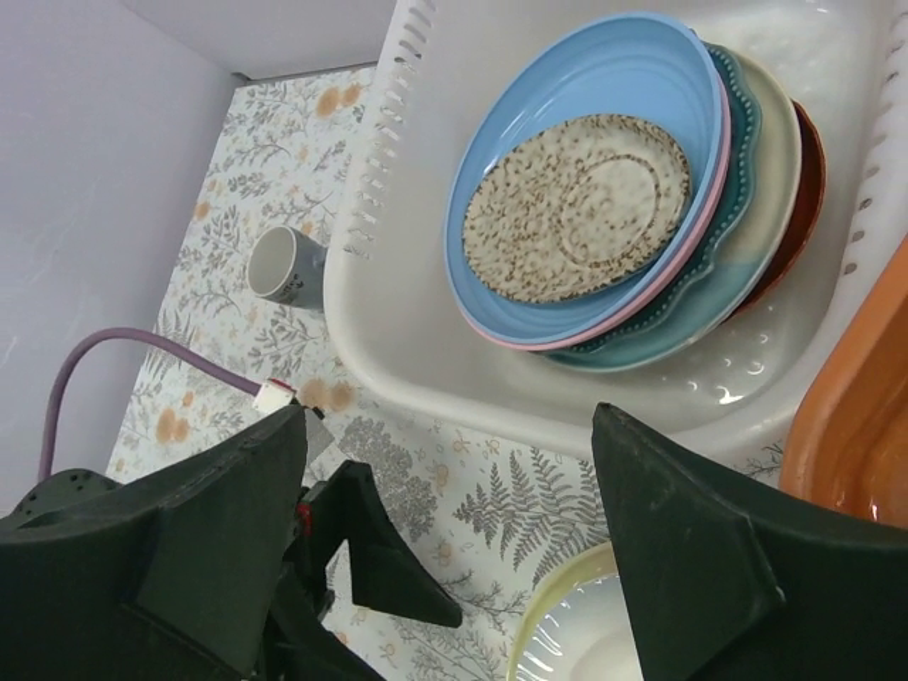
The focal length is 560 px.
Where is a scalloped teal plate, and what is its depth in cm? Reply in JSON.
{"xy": [735, 199], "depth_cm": 26.9}
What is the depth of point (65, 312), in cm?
73.6
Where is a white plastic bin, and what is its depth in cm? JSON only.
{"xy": [727, 396], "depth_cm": 33.3}
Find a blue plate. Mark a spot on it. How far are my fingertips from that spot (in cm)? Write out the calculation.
Where the fingertips would meet: at (449, 418), depth ≈ 14.9 cm
Blue plate: at (641, 64), depth ≈ 31.4 cm
Forward = object depth - fingertip depth = 31.4 - 14.9 = 16.5 cm
Right of the fingertips ≈ 10.8 cm
Down from the fingertips ≈ -17.9 cm
Straight-line distance = √(forward² + right² + down²) = √(16.5² + 10.8² + (-17.9)²) = 26.6 cm
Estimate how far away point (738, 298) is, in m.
0.28
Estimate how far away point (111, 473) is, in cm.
76.9
